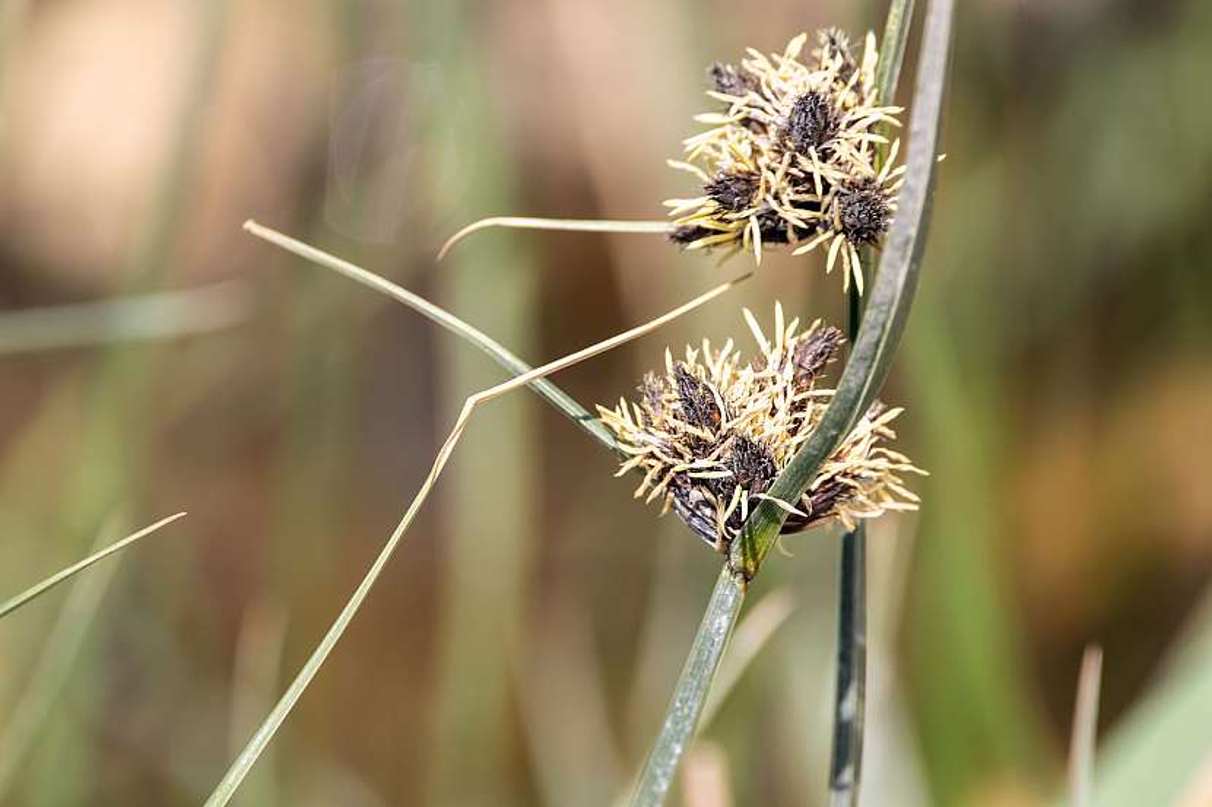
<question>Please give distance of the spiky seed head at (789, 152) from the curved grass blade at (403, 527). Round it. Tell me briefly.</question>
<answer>Straight line: 3 centimetres.</answer>
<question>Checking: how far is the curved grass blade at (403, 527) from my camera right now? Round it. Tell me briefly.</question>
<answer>About 11 centimetres from the camera.</answer>
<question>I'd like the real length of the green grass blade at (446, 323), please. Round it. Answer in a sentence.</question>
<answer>My estimate is 3 centimetres.</answer>
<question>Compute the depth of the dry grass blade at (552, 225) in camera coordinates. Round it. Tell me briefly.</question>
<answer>Looks like 13 centimetres.</answer>
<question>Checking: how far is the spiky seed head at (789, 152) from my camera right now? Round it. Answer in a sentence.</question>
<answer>That's 12 centimetres.</answer>
